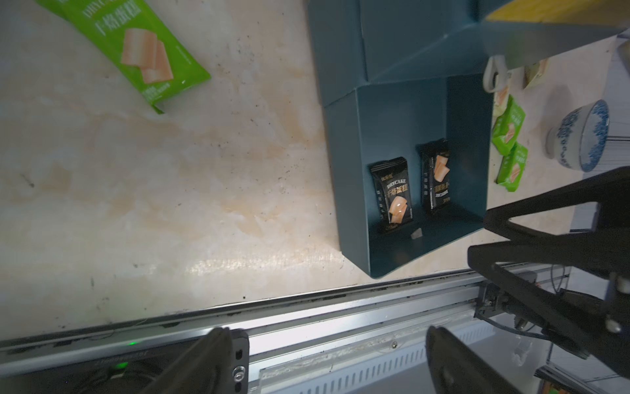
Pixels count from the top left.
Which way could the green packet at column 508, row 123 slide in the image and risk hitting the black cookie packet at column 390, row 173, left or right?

Left.

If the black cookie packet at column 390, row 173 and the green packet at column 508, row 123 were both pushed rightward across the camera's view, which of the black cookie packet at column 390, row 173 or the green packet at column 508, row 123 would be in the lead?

The green packet.

